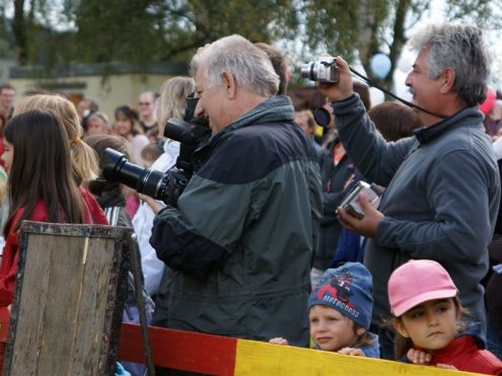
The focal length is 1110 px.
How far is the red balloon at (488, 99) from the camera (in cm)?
796.7
